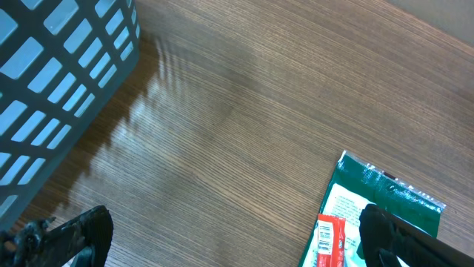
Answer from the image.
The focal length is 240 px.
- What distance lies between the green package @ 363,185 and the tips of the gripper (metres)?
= 0.253
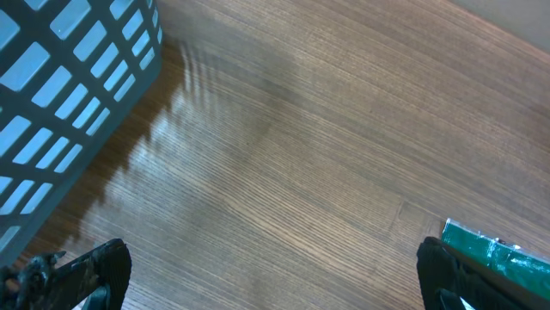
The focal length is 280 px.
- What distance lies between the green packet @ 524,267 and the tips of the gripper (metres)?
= 0.336
